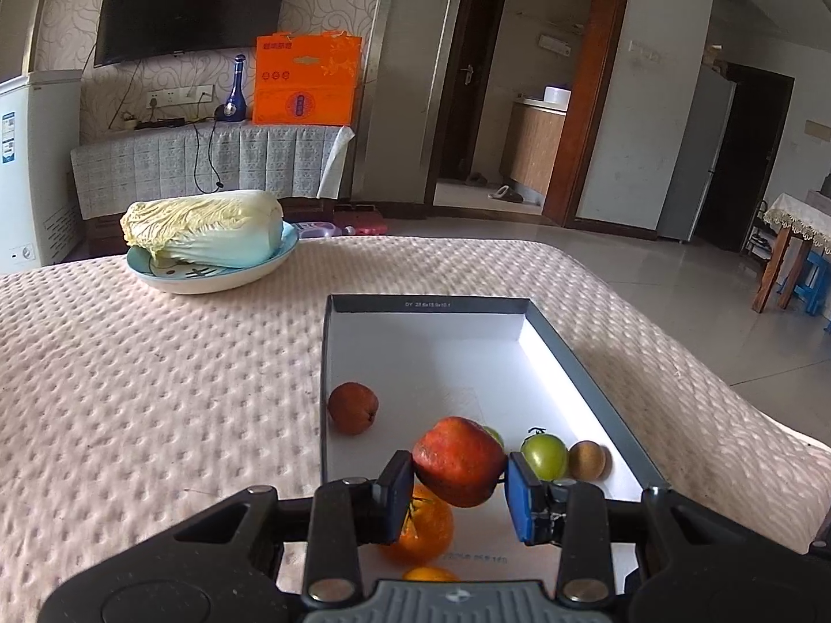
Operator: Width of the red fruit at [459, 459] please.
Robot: The span of the red fruit at [459, 459] from edge to edge is 1.2 inches.
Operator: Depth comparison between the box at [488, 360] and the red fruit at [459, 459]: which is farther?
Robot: From the camera's viewpoint, the farther of the box at [488, 360] and the red fruit at [459, 459] is the box.
